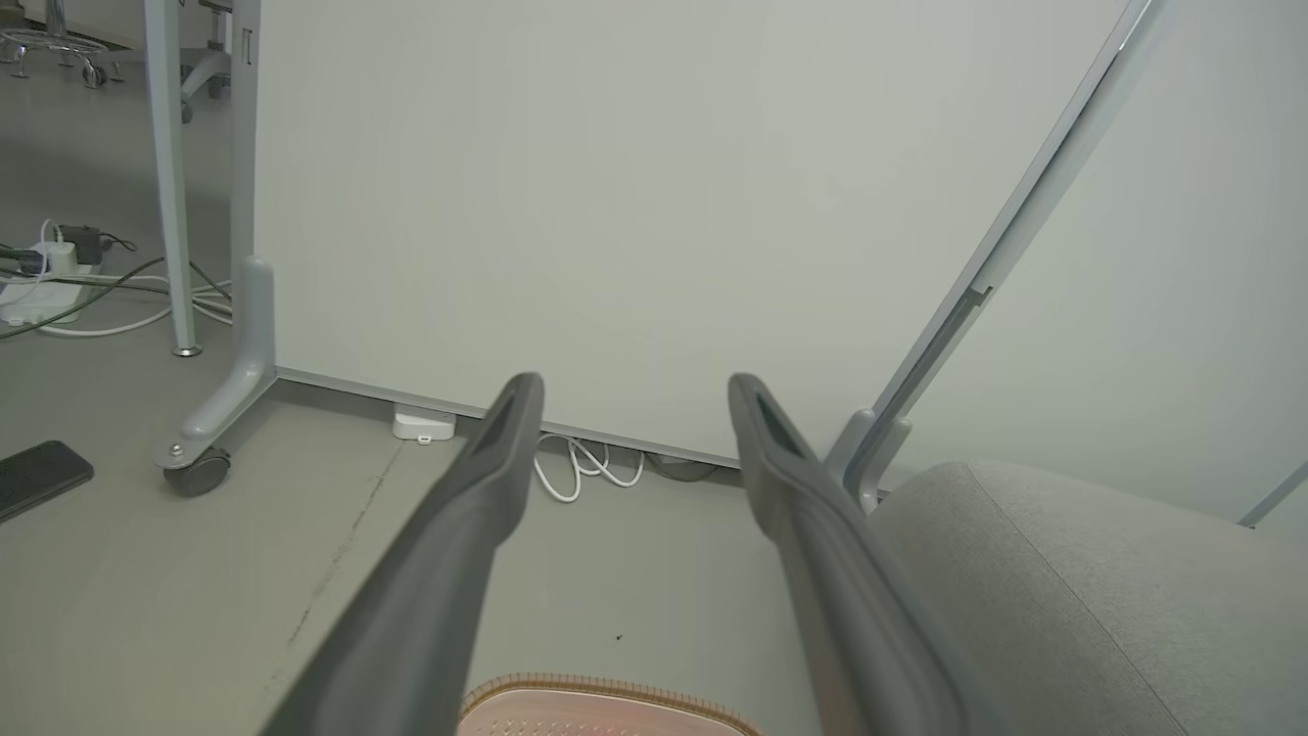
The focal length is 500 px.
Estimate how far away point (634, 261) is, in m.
0.69
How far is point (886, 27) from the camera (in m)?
0.57
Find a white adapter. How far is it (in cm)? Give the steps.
Pixel: (424, 425)
Edges: (394, 420), (454, 432)
Apparent span = sqrt((454 - 394)^2 + (432 - 420)^2) = 61 px
True span: about 9.1 cm
Depth = focal length * true span / apparent span = 500 * 9.1 / 61 = 74.6 cm
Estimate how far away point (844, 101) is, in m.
0.61
